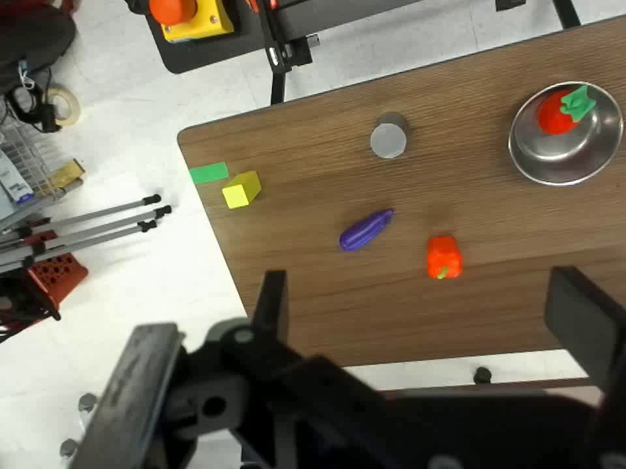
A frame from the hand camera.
Which is farther from the spot the photo was taken from, the purple eggplant or the surface at (117, 262)? Not visible? Then just say "none". The surface at (117, 262).
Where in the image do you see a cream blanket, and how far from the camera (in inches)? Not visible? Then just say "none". none
From the camera, how far is the yellow block seen at (242, 189)? A rough figure will do. Not visible? Then just say "none". 25 in.
Find the distance between the red-orange pepper seen at (444, 256) and the surface at (60, 424). A rough figure will do. Not visible? Then just say "none". 89 in.
